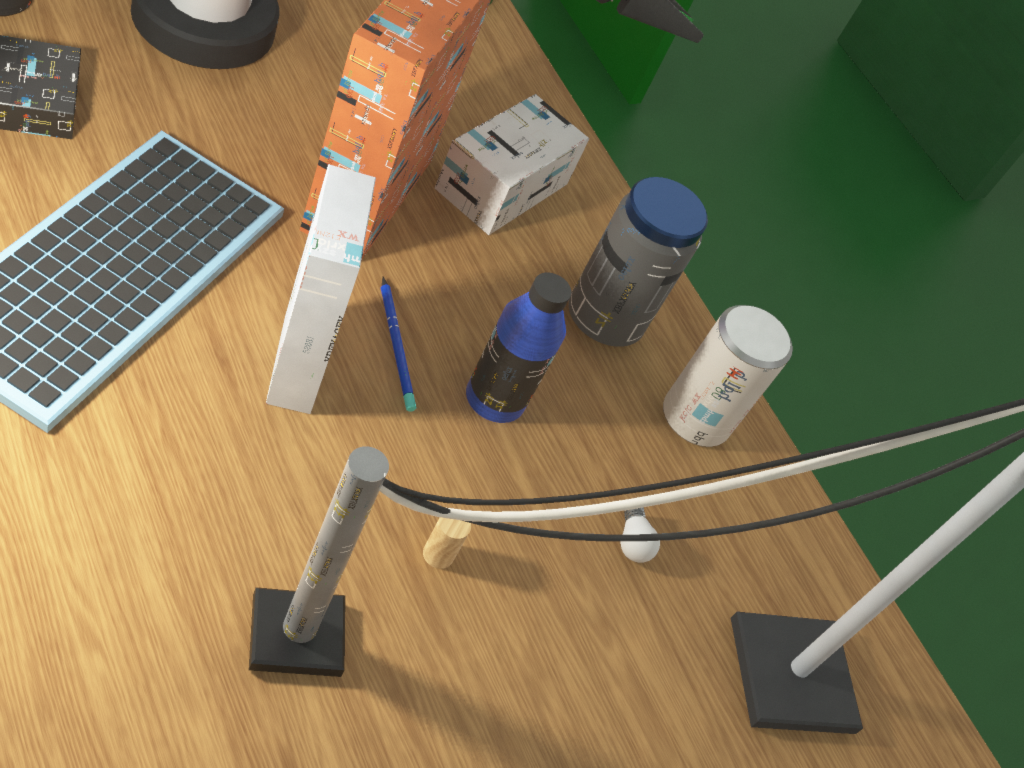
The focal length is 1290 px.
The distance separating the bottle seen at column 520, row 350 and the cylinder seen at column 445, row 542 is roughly 16.3cm.
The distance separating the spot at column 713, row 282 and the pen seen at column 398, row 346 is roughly 166.3cm.
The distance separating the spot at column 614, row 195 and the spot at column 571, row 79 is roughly 169.4cm.
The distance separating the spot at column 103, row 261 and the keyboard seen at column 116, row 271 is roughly 1.4cm.
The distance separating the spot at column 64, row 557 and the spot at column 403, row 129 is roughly 40.8cm.
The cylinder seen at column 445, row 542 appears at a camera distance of 93.5cm.
